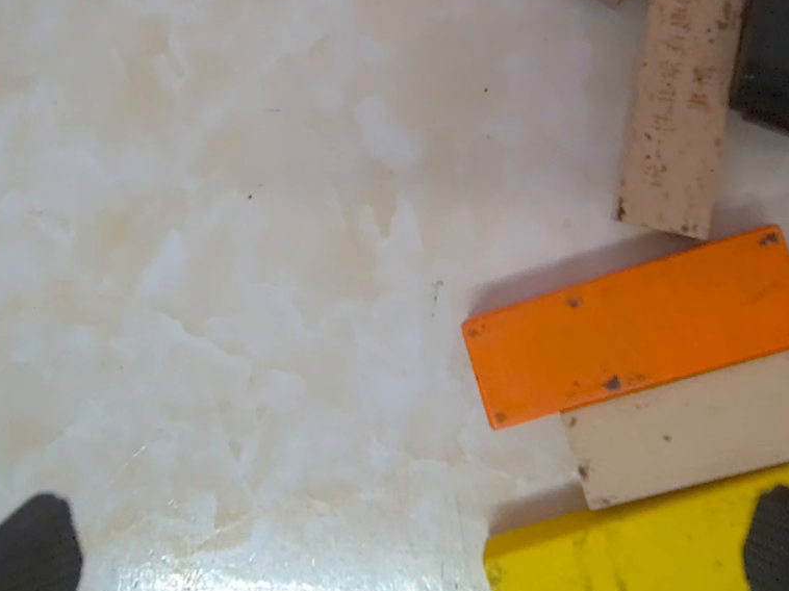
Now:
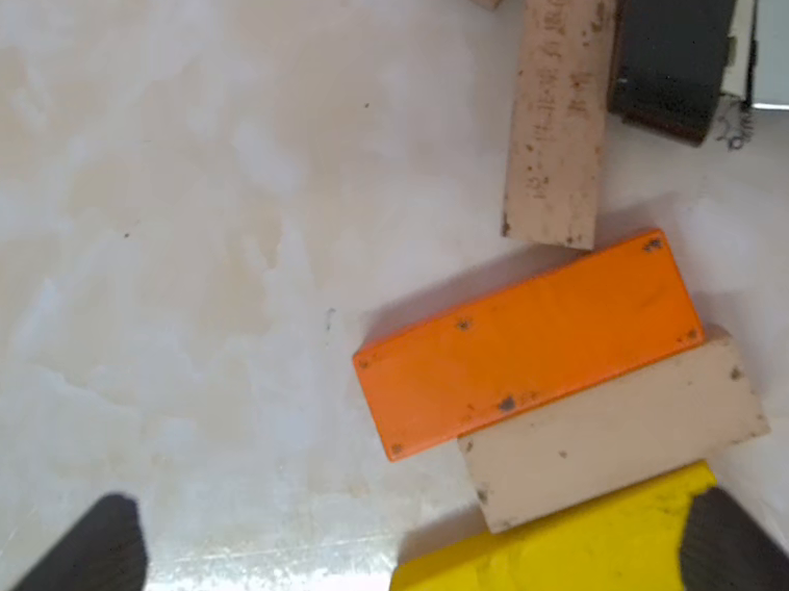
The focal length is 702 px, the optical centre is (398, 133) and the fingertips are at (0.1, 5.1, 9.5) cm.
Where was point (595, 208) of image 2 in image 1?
[712, 200]
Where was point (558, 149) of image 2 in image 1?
[677, 139]
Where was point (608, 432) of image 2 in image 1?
[713, 420]
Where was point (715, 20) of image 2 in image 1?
out of view
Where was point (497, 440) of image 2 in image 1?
[600, 418]
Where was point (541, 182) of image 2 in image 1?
[659, 171]
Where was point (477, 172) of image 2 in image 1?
[592, 158]
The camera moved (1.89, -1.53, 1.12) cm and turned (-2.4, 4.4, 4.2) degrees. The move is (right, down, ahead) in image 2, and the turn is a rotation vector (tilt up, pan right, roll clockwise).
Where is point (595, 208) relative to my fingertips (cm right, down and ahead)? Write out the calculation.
Same point in image 1: (712, 200)
Lens distortion: small
Without the rotation = (712, 200) rotated by (2.4, -4.4, -4.2) degrees = (652, 148)
Disparity in y = 148 - 208 = -60 px
Pixels from centre = 148 - 133 = 15 px
Depth = (focal length * move down - pixels from centre * move ahead) / disparity = (702 * (-1.53) - 15 * 1.12) / (-60) = (-1074.06 - 16.8) / (-60) = -1090.86 / (-60) = 18.2 cm
Right of the camera = (x - centre x) * depth / focal length = (595 - 398) * 18.2 / 702 = 5.1 cm
Down from the camera = (y - centre y) * depth / focal length = (208 - 133) * 18.2 / 702 = 1.9 cm
From the fingertips = (right, down, depth) - fingertips = (5.1, 1.9, 18.2) - (0.1, 5.1, 9.5) = (5.0, -3.2, 8.7) cm
If I closed now, would that point be between the fingertips? no
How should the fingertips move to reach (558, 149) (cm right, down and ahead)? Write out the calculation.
Same point in image 1: (677, 139)
Lens distortion: small
Without the rotation = (677, 139) rotated by (2.4, -4.4, -4.2) degrees = (615, 92)
Disparity in x = 615 - 558 = 57 px
Pixels from centre = 615 - 398 = 217 px
Depth = (focal length * move right - pixels from centre * move ahead) / disparity = (702 * 1.89 - 217 * 1.12) / 57 = (1326.78 - 243.04) / 57 = 1083.74 / 57 = 19.0 cm
Right of the camera = (x - centre x) * depth / focal length = (558 - 398) * 19.0 / 702 = 4.3 cm
Down from the camera = (y - centre y) * depth / focal length = (149 - 133) * 19.0 / 702 = 0.4 cm
From the fingertips = (right, down, depth) - fingertips = (4.3, 0.4, 19.0) - (0.1, 5.1, 9.5) = (4.2, -4.7, 9.5) cm
If I closed now, would that point be between the fingertips? no
